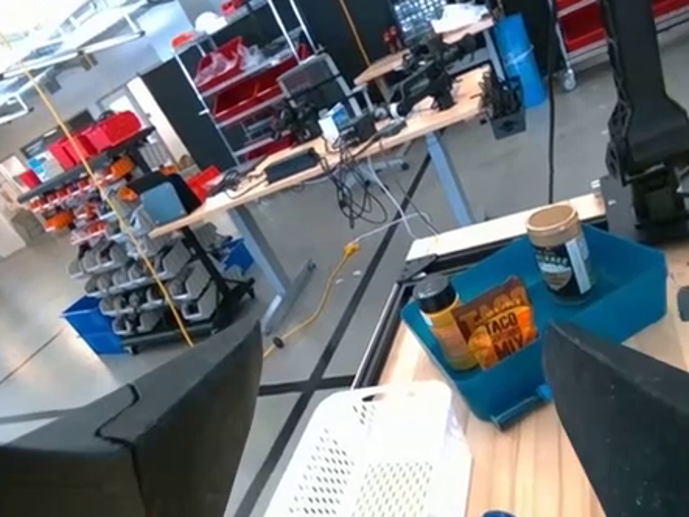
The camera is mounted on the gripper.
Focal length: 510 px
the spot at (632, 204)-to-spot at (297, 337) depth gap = 7 feet
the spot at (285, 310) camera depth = 10 feet
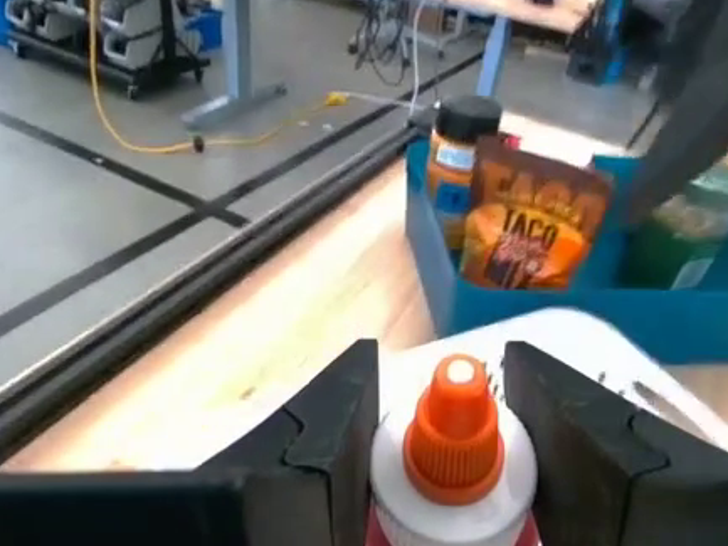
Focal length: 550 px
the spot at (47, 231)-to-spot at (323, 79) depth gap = 5 feet
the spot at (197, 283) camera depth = 1 foot
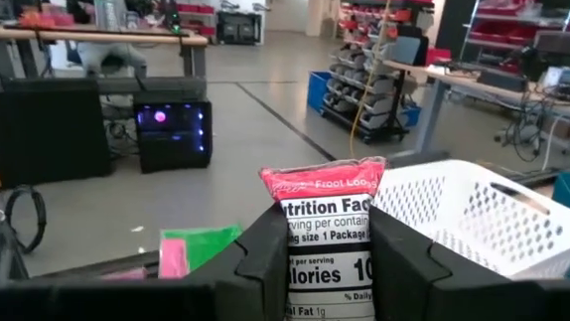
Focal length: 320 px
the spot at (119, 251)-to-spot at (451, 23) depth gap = 10 feet
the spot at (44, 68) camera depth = 9 feet
